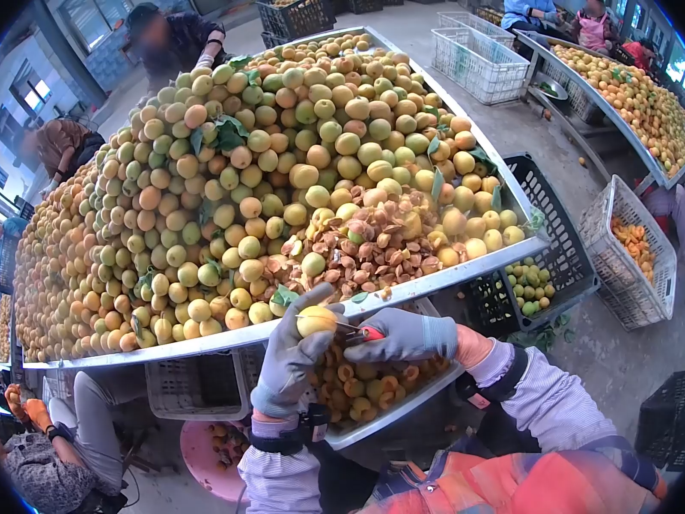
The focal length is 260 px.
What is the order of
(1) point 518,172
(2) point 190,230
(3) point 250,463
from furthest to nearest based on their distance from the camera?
(1) point 518,172 → (2) point 190,230 → (3) point 250,463

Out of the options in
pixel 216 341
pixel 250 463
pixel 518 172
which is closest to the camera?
pixel 250 463

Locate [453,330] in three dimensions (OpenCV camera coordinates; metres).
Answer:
(0.125, 0.083, 0.272)

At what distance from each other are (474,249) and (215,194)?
1.446 ft

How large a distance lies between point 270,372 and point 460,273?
289 mm

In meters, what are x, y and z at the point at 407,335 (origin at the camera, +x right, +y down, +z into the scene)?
(0.073, 0.088, 0.281)

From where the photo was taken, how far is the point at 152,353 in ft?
1.26

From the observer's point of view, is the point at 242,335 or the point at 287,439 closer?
the point at 287,439

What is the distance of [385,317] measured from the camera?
0.30 m

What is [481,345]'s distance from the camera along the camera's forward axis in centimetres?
26.0

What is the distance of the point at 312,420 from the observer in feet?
0.95

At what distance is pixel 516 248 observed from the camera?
0.36 metres

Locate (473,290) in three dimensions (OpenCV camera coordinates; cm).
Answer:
(41.3, 10.6, 75.3)

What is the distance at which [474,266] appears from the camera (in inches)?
14.10

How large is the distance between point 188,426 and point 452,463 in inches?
31.24

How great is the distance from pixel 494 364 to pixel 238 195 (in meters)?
0.47

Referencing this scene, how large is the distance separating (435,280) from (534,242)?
0.20 meters

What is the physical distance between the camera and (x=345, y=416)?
0.54m

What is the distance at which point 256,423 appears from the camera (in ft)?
0.83

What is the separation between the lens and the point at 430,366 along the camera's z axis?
568 mm

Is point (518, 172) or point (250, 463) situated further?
point (518, 172)

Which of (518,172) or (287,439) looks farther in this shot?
(518,172)

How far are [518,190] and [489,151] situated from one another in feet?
0.33
